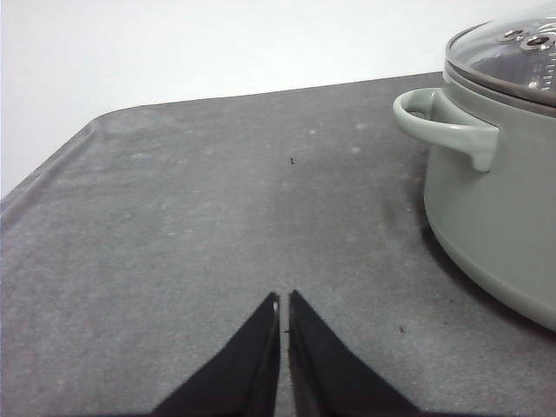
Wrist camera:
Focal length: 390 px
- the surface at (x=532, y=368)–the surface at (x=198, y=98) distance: 66.0 centimeters
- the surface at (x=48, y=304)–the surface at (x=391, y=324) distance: 25.8 centimeters
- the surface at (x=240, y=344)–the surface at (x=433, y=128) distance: 16.8 centimeters
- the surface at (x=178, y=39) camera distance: 67.1 centimeters
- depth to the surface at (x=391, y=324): 25.5 centimeters
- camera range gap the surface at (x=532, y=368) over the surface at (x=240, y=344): 14.0 centimeters
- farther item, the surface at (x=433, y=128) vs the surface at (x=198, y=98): the surface at (x=198, y=98)
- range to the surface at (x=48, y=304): 30.8 centimeters
